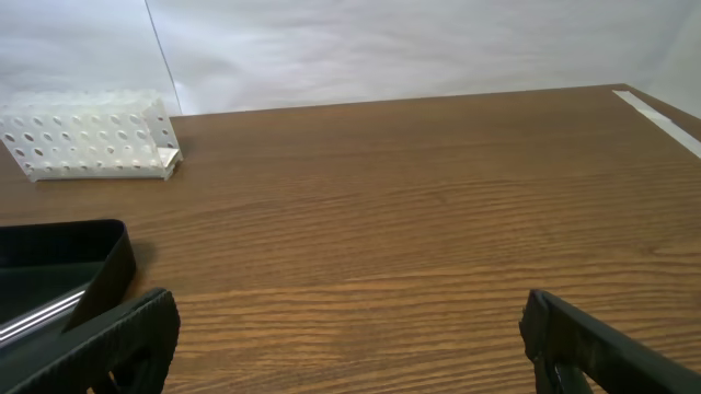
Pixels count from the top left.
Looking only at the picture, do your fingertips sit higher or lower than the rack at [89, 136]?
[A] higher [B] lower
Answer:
B
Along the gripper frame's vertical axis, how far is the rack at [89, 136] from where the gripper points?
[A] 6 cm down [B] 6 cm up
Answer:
A
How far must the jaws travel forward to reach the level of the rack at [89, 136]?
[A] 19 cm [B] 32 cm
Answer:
B
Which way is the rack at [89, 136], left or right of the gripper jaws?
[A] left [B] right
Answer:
A
